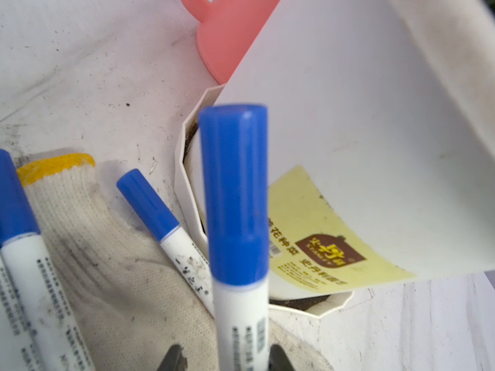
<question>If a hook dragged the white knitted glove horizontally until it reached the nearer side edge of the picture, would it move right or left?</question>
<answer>Left.</answer>
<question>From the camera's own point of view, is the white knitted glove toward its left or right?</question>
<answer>Left.</answer>
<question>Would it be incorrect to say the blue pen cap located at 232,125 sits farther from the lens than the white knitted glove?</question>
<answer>Yes.</answer>
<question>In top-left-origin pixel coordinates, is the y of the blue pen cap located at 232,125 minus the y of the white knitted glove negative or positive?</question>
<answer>Negative.</answer>
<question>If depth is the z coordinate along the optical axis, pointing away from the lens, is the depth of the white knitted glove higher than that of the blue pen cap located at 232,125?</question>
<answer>Yes.</answer>
